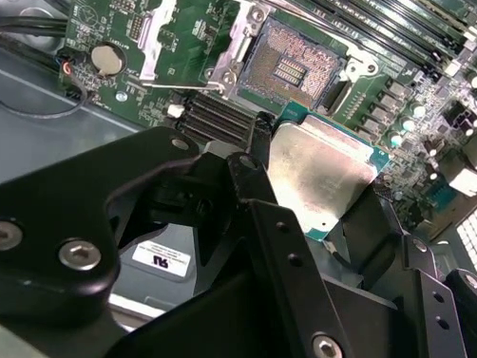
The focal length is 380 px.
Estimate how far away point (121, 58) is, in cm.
25.2
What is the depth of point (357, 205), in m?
0.150
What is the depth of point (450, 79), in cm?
25.7
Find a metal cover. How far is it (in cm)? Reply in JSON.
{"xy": [320, 167], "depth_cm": 14.6}
